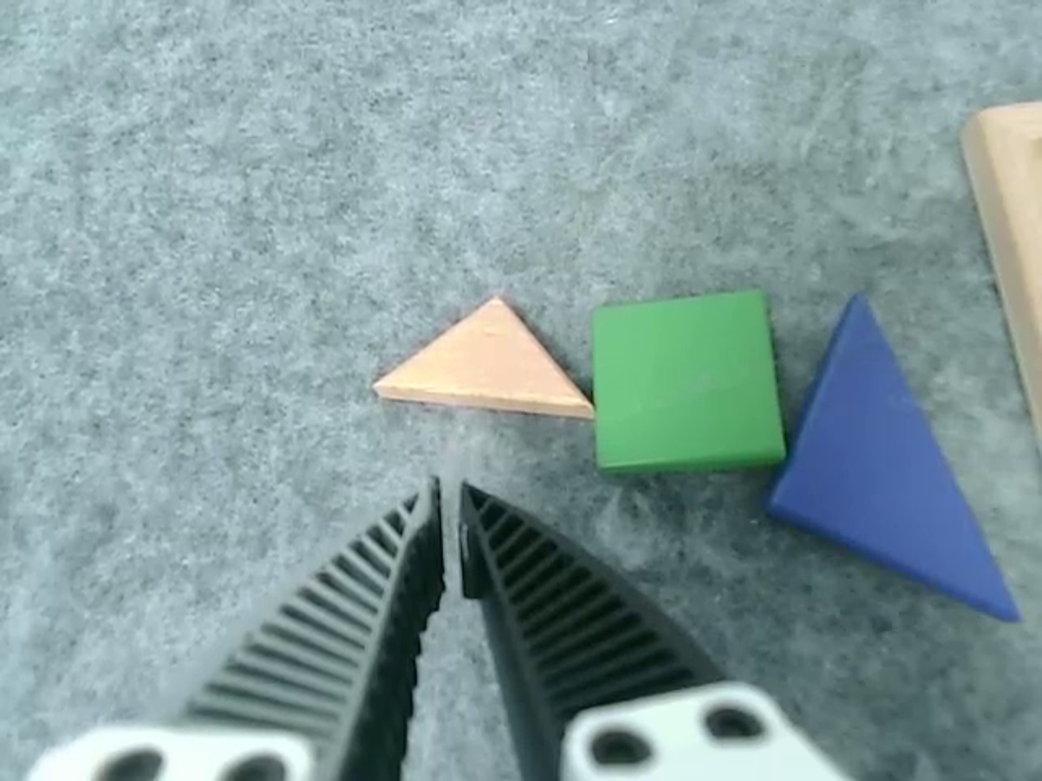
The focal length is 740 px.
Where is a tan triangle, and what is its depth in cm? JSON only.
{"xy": [484, 363], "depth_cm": 16.6}
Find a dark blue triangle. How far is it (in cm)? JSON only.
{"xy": [881, 464], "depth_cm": 14.6}
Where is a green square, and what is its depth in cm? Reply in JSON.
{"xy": [686, 383], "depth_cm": 15.1}
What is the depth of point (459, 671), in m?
0.161
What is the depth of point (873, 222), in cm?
17.0
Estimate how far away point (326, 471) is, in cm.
17.4
